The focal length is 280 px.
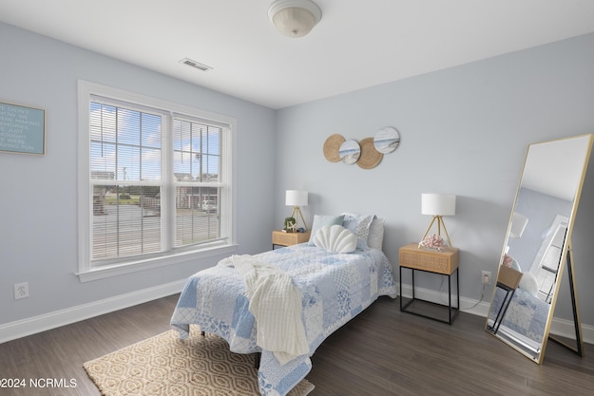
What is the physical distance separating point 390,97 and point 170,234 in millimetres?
3165

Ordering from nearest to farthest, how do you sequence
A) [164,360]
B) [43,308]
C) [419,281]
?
[164,360]
[43,308]
[419,281]

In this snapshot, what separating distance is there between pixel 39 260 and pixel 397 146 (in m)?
3.81

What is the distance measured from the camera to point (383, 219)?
349 cm

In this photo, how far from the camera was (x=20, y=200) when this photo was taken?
2380 mm

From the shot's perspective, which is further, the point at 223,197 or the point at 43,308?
the point at 223,197

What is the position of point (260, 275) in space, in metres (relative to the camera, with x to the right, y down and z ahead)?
(-0.27, 0.58, 2.11)

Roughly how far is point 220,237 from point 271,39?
2.65 metres

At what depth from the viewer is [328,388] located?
70.8 inches

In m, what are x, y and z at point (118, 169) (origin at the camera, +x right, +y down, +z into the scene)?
(-1.92, -0.31, 3.01)

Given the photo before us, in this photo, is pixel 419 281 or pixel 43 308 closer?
pixel 43 308

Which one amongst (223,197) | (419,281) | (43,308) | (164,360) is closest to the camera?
(164,360)

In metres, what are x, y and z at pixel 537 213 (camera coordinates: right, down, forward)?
(2.04, 0.13, 2.40)

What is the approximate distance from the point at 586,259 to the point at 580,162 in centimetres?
87

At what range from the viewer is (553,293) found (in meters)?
2.10

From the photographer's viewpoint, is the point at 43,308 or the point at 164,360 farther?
the point at 43,308

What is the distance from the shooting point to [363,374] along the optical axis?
1943 mm

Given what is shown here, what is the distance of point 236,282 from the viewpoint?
2068mm

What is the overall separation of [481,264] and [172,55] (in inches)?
148

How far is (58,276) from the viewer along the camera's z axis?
2.59 meters

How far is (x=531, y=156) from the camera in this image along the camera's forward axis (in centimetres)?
257

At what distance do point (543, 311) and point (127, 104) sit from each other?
4.25m

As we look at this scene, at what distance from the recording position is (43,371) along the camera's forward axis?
193 cm
